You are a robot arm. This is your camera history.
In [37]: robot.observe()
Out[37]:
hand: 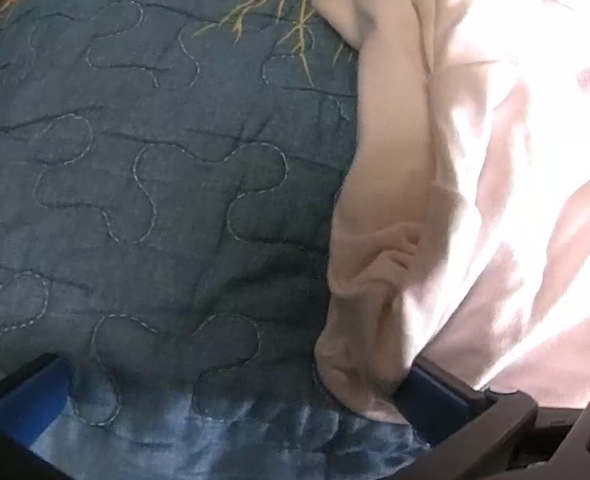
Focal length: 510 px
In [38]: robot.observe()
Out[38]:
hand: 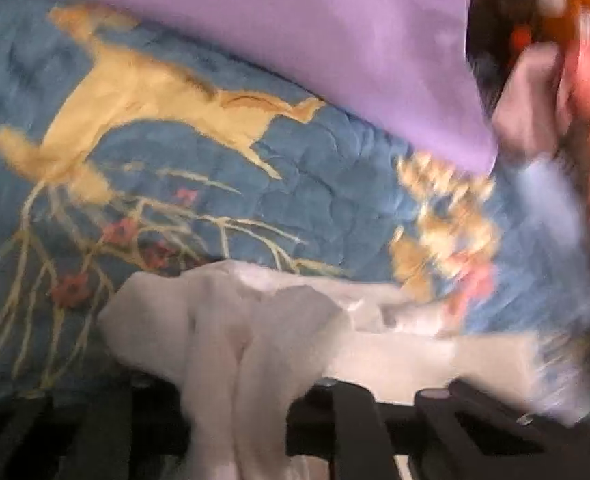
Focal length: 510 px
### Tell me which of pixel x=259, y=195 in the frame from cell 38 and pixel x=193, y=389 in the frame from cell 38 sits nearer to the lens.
Pixel x=193, y=389 in the frame from cell 38 is closest.

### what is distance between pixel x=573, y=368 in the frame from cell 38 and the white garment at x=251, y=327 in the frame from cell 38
I get 38.5 centimetres.

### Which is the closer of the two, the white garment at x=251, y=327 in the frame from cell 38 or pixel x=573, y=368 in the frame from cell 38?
Closer: the white garment at x=251, y=327 in the frame from cell 38

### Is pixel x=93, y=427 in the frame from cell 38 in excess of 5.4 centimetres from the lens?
Yes

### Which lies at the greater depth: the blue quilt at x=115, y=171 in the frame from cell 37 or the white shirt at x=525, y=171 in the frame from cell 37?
The farther one is the blue quilt.

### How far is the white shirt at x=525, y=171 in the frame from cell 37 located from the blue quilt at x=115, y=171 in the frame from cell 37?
I'd say 13.2 centimetres.

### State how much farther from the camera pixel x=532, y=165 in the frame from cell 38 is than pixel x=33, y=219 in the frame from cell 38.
About 24.8 centimetres further away.

